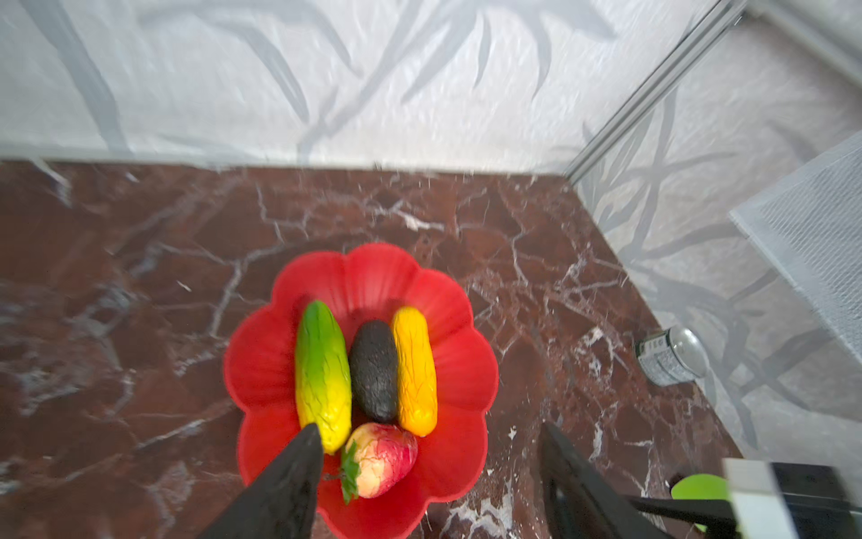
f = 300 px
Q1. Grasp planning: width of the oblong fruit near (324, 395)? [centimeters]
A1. 4.6 centimeters.

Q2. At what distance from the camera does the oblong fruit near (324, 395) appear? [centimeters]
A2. 25.8 centimeters.

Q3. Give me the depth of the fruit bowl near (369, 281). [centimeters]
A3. 35.5 centimeters.

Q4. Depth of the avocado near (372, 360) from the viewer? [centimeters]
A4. 28.8 centimeters.

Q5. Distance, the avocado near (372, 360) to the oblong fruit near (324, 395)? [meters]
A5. 0.051 meters.

